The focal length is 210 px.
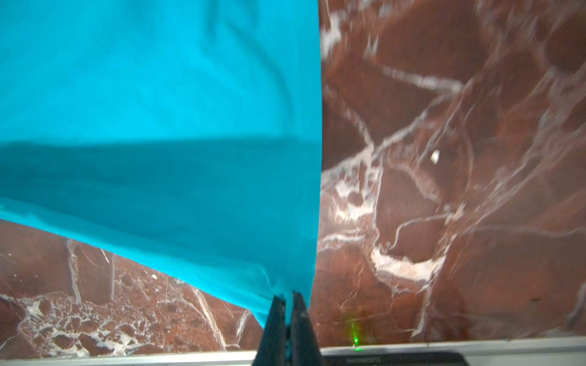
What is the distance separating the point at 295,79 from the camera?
5.75 inches

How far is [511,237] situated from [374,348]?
15.8cm

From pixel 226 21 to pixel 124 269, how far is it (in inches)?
8.83

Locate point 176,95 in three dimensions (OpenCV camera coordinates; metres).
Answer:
(-0.080, -0.060, 0.150)

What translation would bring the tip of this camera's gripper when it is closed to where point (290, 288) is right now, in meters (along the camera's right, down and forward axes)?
(0.005, 0.034, 0.083)

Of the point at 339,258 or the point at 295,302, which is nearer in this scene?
the point at 295,302

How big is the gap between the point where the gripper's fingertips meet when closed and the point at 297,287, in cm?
9.2

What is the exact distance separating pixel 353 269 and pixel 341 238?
1.29 inches

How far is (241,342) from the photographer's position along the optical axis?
0.218m

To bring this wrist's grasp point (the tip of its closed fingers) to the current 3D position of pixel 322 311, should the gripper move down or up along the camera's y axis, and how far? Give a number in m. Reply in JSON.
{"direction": "down", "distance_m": 0.068}

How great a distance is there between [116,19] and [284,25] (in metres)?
0.113

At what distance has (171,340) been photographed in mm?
223

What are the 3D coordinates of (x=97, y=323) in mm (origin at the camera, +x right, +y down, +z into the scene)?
(-204, 142, 222)

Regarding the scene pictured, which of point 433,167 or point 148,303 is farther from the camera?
point 148,303

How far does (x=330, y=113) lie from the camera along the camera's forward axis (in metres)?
0.154

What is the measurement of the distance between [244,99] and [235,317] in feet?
0.641

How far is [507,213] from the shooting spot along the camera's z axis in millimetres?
168

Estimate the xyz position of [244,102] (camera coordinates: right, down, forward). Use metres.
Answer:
(-0.031, -0.055, 0.149)

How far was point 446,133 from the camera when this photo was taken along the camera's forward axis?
0.154m

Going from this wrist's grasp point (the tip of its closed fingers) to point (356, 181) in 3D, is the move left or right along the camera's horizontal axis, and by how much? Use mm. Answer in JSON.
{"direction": "right", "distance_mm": 58}

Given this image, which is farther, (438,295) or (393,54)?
(438,295)

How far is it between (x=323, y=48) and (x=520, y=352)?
0.325 metres

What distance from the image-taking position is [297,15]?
5.34 inches

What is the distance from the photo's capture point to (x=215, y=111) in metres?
0.151

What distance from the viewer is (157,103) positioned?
0.498ft

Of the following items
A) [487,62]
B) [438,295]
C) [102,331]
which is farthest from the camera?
[102,331]

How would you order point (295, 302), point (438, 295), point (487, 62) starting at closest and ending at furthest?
1. point (295, 302)
2. point (487, 62)
3. point (438, 295)
